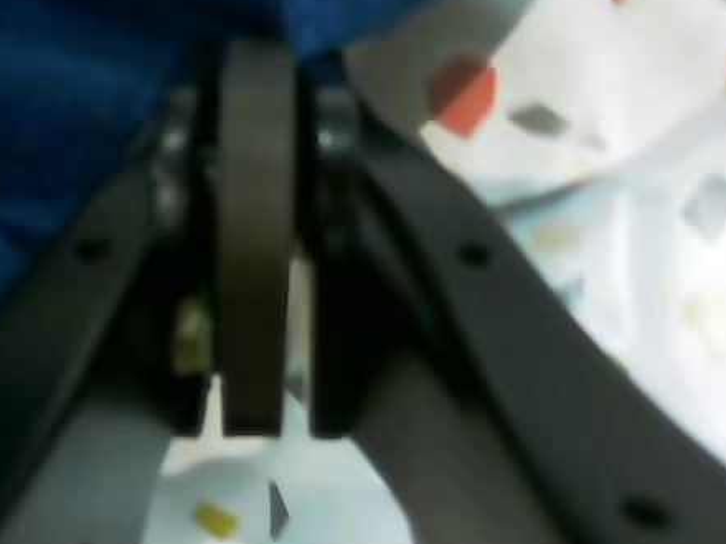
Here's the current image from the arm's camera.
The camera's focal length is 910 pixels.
what is distance of the spot at pixel 61,157 to the camera
(Unit: mm) Leave out the unit.
145

The spot at pixel 5,378 — depth in mm? Leave out the unit.
68

I'd like the distance from the camera to the spot at pixel 61,408. (Unit: mm) Leave out the unit.
66

Estimate the distance from the camera to the spot at pixel 462,358. (Unit: mm) Leave out the unit.
73

